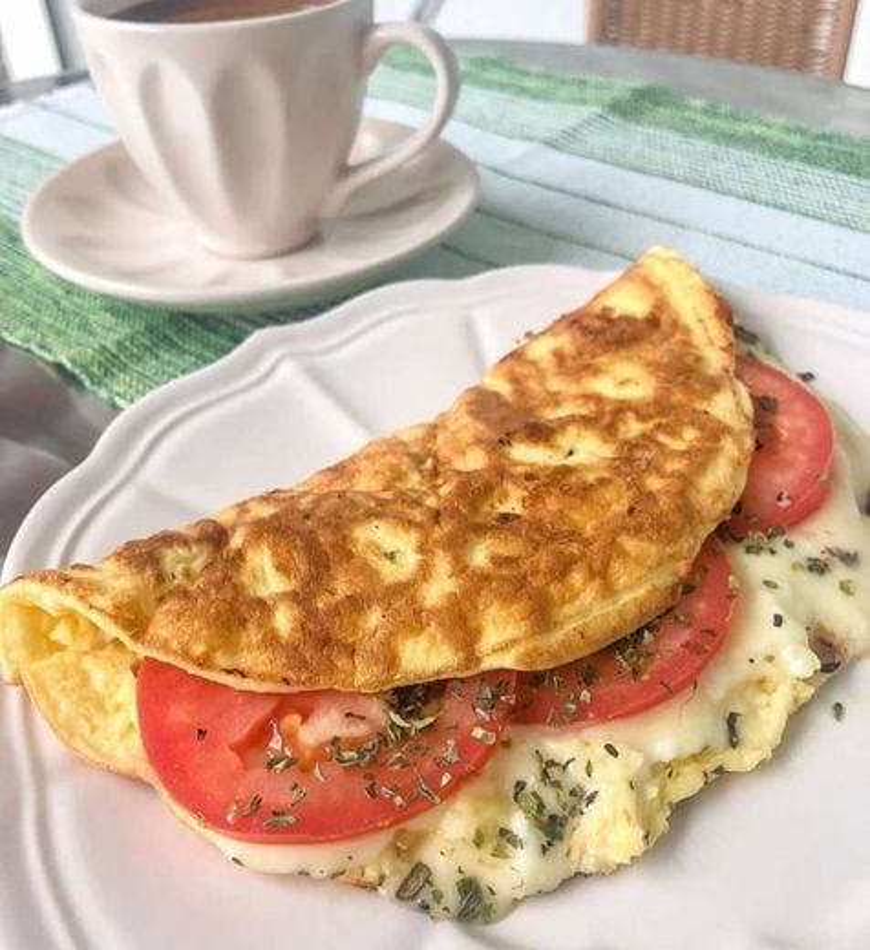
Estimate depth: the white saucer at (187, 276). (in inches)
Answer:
About 19.5 in.
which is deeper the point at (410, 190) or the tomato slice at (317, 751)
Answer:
The point at (410, 190).
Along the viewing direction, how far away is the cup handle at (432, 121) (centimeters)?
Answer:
About 50.9 cm.
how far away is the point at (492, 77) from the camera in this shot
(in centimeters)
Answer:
About 65.4 cm.
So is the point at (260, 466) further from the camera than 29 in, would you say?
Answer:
No.
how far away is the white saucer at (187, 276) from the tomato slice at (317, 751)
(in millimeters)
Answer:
About 194 mm.
